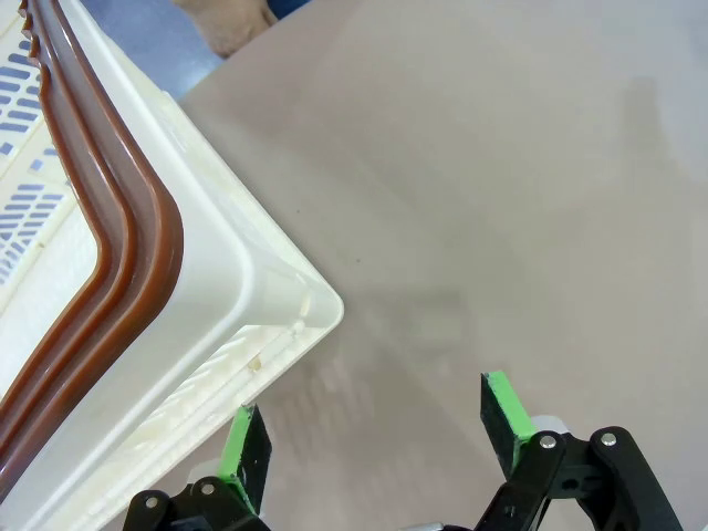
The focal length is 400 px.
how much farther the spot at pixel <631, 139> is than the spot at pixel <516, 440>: 15.5 cm
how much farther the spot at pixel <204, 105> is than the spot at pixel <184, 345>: 21.3 cm
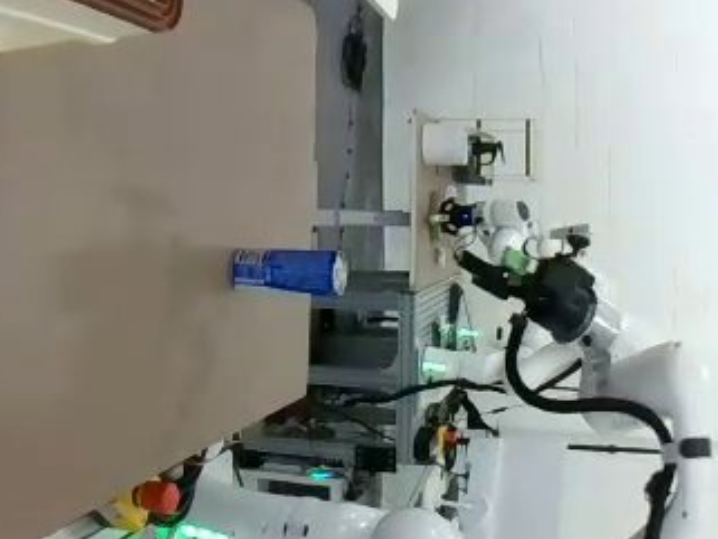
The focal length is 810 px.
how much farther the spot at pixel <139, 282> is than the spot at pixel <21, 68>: 18.7 cm
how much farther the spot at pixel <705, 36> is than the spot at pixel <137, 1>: 358.1 cm
